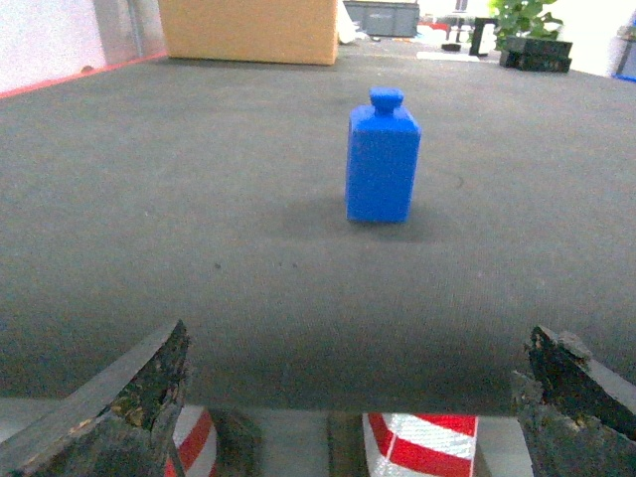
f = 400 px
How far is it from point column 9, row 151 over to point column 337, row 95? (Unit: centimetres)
It comes to 49.1 centimetres.
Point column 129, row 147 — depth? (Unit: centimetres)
Depth: 42.9 centimetres.
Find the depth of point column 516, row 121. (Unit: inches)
Roughly 23.5 inches from the viewpoint.
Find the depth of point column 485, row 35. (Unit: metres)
The depth is 1.480 metres.
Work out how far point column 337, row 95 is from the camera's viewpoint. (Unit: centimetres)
It's about 71.5 centimetres away.
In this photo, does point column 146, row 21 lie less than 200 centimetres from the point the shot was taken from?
yep
